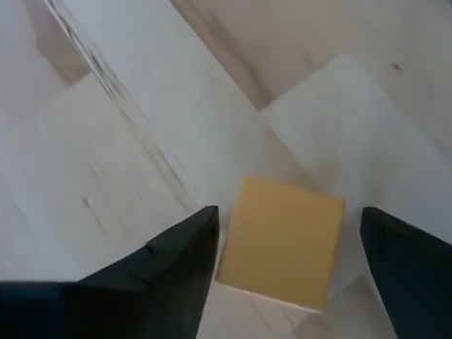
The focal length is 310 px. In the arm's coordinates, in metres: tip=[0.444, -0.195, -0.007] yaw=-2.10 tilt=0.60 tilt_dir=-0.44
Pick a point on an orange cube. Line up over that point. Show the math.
Orange cube: at (279, 244)
Spot straight below the gripper: (296, 222)
Gap right in the image ≈ -0.006 m
Gap up in the image ≈ -0.008 m
Image right, in the arm's axes = (cos(yaw), sin(yaw)) = (cos(-2.10), sin(-2.10)) = (-0.505, -0.863)
Image up, in the arm's axes = (-sin(yaw), cos(yaw)) = (0.863, -0.505)
Move = gap right × image right + gap up × image up = -0.006 × (-0.505, -0.863) + (-0.008) × (0.863, -0.505) = (-0.004, 0.009) m
Goal = tip + move = (0.444, -0.195) + (-0.004, 0.009) = (0.440, -0.186) m
Length of the move = √((-0.004)² + 0.009²) = 0.010 m
Lined up already (within 0.02 m)? 0.010 < 0.02, so yes
